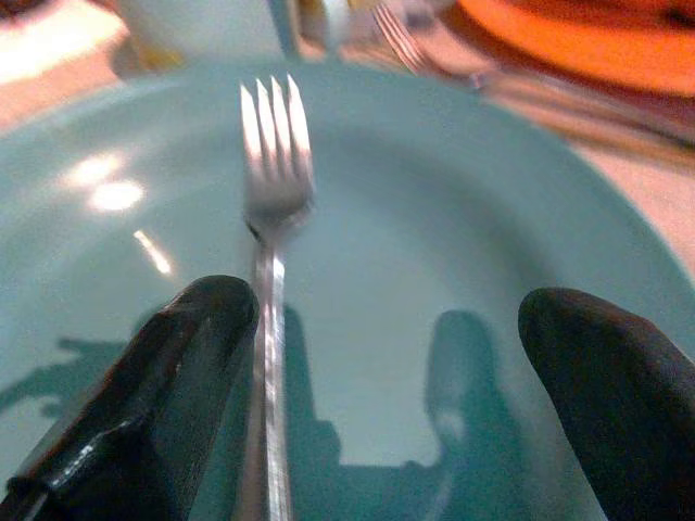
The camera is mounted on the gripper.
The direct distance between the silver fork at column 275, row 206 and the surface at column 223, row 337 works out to 0.08 metres.
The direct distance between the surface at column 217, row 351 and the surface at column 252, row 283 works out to 0.06 metres.
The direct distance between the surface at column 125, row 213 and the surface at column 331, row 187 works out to 0.07 metres.
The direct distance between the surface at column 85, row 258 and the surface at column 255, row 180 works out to 0.06 metres.
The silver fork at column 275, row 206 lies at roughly 0.15 metres from the camera.
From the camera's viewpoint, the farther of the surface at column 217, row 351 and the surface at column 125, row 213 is the surface at column 125, row 213.
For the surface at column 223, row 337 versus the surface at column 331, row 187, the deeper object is the surface at column 331, row 187.
